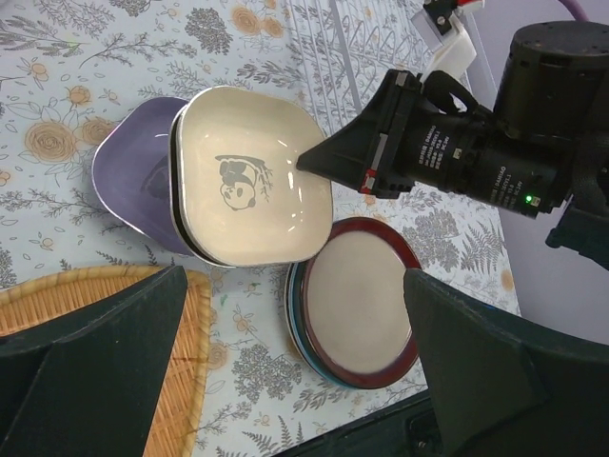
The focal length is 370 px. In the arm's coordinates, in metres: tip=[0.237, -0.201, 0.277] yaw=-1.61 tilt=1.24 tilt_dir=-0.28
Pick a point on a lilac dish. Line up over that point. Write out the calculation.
Lilac dish: pixel (129, 170)
Where the gripper would land: (143, 312)
Error right in the picture ~ -0.030 m
Error up in the picture ~ 0.137 m
Picture right, in the arm's axes = (cos(yaw), sin(yaw)) = (cos(-1.61), sin(-1.61)) = (-0.039, -0.999)
Picture up, in the arm's axes = (-sin(yaw), cos(yaw)) = (0.999, -0.039)
Move = error right * picture right + error up * picture up = -0.030 * (-0.039, -0.999) + 0.137 * (0.999, -0.039) = (0.138, 0.025) m
New position = tip + move = (0.237, -0.201) + (0.138, 0.025) = (0.375, -0.176) m
Length of the move = sqrt(0.138**2 + 0.025**2) = 0.140 m
Lined up before moving (within 0.02 m)? 0.140 >= 0.02, so no
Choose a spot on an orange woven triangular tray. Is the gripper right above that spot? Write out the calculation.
Orange woven triangular tray: pixel (43, 299)
Where the gripper would land: (143, 312)
Error right in the picture ~ -0.082 m
Error up in the picture ~ 0.006 m
Picture right, in the arm's axes = (cos(yaw), sin(yaw)) = (cos(-1.61), sin(-1.61)) = (-0.039, -0.999)
Picture up, in the arm's axes = (-sin(yaw), cos(yaw)) = (0.999, -0.039)
Move = error right * picture right + error up * picture up = -0.082 * (-0.039, -0.999) + 0.006 * (0.999, -0.039) = (0.009, 0.082) m
New position = tip + move = (0.237, -0.201) + (0.009, 0.082) = (0.246, -0.119) m
Length of the move = sqrt(0.009**2 + 0.082**2) = 0.082 m
Lined up (within 0.02 m)? 0.082 >= 0.02, so no
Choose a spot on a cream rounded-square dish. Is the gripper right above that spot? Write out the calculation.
Cream rounded-square dish: pixel (252, 209)
Where the gripper would land: (143, 312)
Error right in the picture ~ 0.062 m
Error up in the picture ~ 0.087 m
Picture right, in the arm's axes = (cos(yaw), sin(yaw)) = (cos(-1.61), sin(-1.61)) = (-0.039, -0.999)
Picture up, in the arm's axes = (-sin(yaw), cos(yaw)) = (0.999, -0.039)
Move = error right * picture right + error up * picture up = 0.062 * (-0.039, -0.999) + 0.087 * (0.999, -0.039) = (0.084, -0.065) m
New position = tip + move = (0.237, -0.201) + (0.084, -0.065) = (0.321, -0.266) m
Length of the move = sqrt(0.084**2 + (-0.065)**2) = 0.106 m
Lined up (within 0.02 m)? 0.106 >= 0.02, so no
